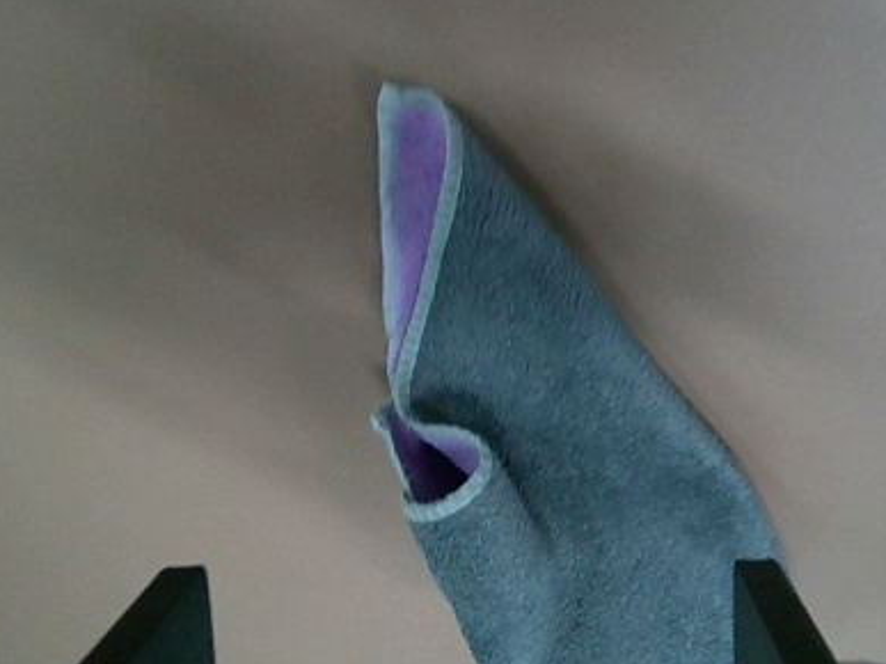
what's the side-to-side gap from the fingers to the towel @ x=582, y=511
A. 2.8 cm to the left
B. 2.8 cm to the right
B
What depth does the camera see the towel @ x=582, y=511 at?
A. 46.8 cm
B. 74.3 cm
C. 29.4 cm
C
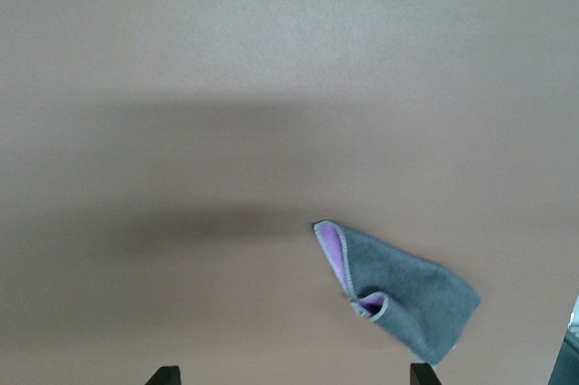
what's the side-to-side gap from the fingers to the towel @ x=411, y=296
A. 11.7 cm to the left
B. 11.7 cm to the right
B
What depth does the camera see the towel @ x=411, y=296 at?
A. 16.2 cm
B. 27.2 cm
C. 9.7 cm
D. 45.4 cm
D
